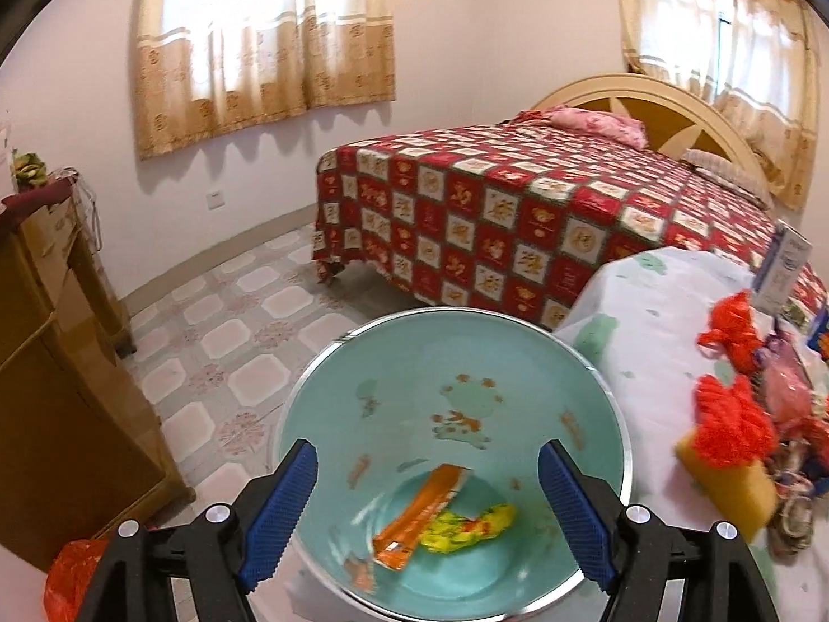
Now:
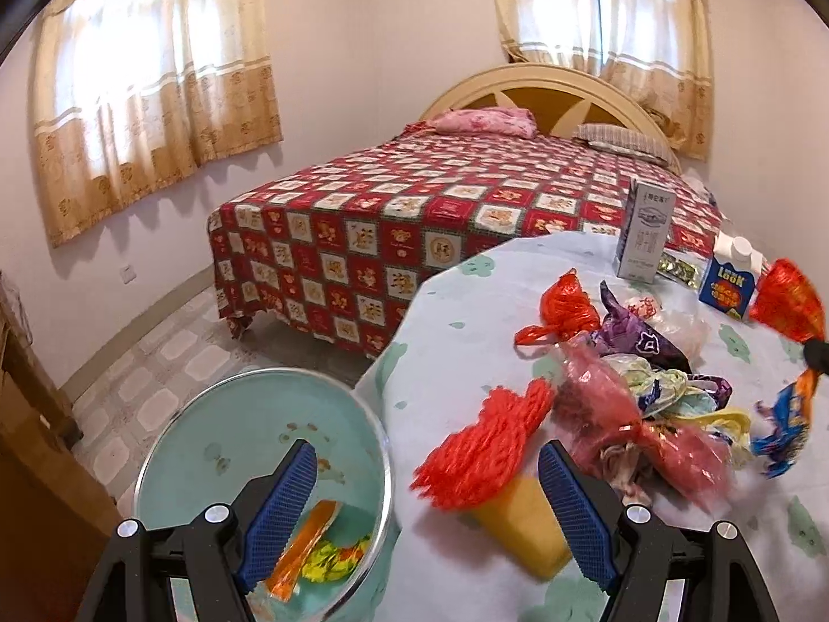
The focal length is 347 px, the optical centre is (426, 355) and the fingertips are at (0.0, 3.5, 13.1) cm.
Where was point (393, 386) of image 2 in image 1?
[613, 355]
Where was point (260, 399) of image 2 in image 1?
[434, 342]
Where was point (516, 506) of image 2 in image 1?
[751, 474]
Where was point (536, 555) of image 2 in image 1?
[758, 518]
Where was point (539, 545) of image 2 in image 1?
[763, 509]
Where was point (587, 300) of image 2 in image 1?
[750, 319]
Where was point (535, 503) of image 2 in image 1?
[759, 473]
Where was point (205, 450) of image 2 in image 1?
[358, 387]
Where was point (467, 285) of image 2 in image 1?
[651, 279]
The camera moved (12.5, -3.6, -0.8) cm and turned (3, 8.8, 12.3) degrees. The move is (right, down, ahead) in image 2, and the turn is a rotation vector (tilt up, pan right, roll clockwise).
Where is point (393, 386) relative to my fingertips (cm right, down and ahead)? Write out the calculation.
Match in image 1: (613, 355)
Lens distortion: too large to triangulate
Depth ≈ 25.8 cm
Right of the camera = (x - centre x) × depth / focal length = (393 - 426) × 25.8 / 347 = -2.5 cm
Down from the camera = (y - centre y) × depth / focal length = (386 - 355) × 25.8 / 347 = 2.3 cm
From the fingertips = (right, down, depth) - fingertips = (-2.5, 2.3, 25.8) - (0.0, 3.5, 13.1) = (-2.5, -1.2, 12.7) cm
Would the fingertips close on that exact spot? no
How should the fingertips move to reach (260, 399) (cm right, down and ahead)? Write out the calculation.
Match in image 1: (434, 342)
Lens distortion: too large to triangulate
Depth ≈ 29.4 cm
Right of the camera ≈ -15.5 cm
Down from the camera ≈ 4.1 cm
From the fingertips = (right, down, depth) - fingertips = (-15.5, 4.1, 29.4) - (0.0, 3.5, 13.1) = (-15.5, 0.6, 16.3) cm
Would the fingertips close on that exact spot? no
